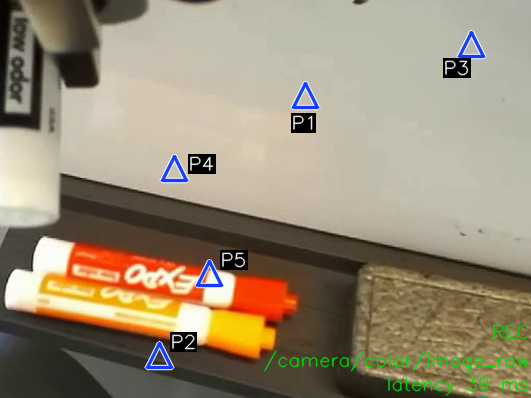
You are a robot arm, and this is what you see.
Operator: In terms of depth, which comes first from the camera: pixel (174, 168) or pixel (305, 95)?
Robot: pixel (305, 95)
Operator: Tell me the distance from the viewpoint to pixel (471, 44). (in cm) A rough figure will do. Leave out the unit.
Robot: 24
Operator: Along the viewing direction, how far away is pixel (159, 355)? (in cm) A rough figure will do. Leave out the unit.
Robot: 33
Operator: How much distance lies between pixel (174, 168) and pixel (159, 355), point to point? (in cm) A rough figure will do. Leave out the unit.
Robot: 8
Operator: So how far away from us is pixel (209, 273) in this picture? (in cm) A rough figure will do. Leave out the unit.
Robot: 35
